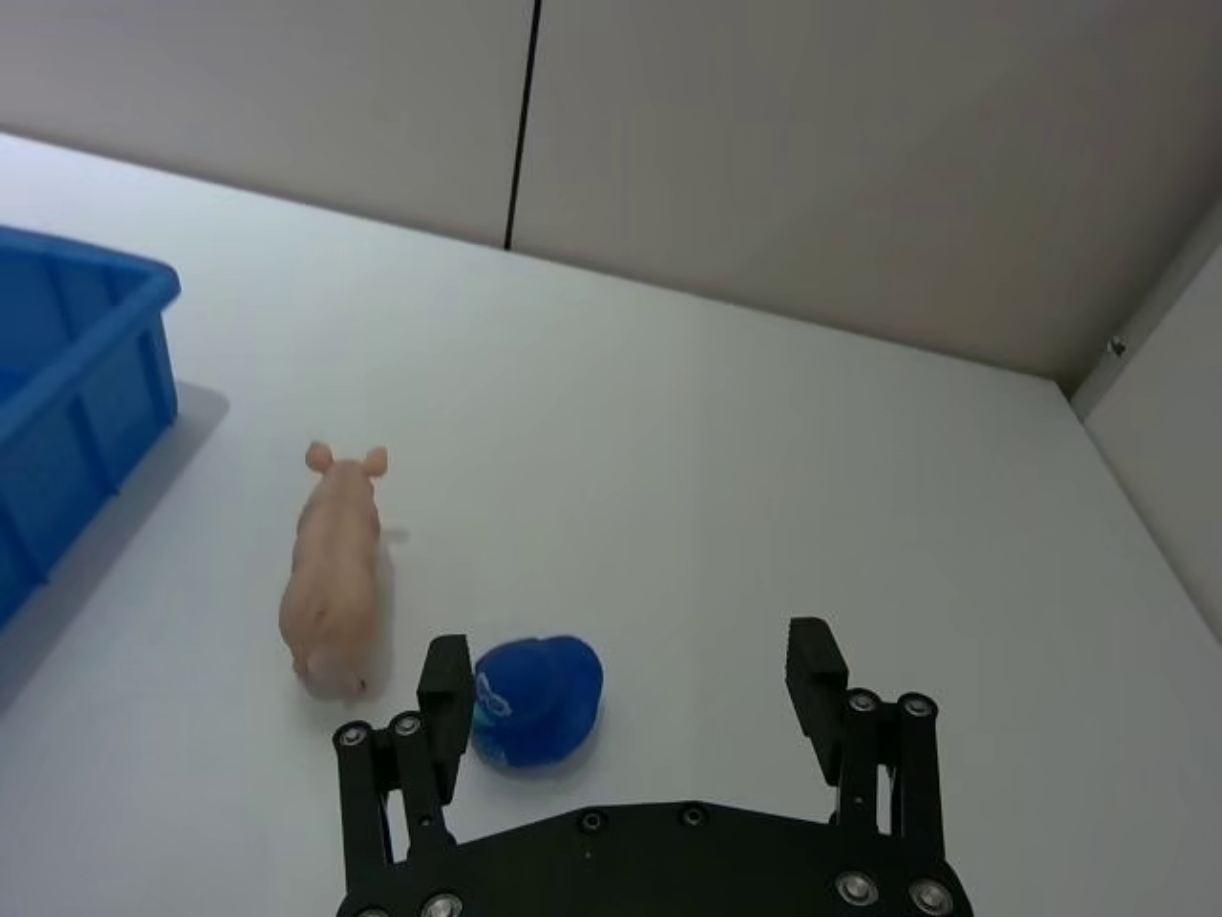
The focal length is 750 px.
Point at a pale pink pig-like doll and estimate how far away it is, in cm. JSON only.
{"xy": [329, 606], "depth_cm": 24.1}
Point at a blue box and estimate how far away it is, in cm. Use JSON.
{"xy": [86, 383], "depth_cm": 26.8}
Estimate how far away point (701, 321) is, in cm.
52.5
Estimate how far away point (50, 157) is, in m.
0.505
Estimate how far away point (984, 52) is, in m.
0.439
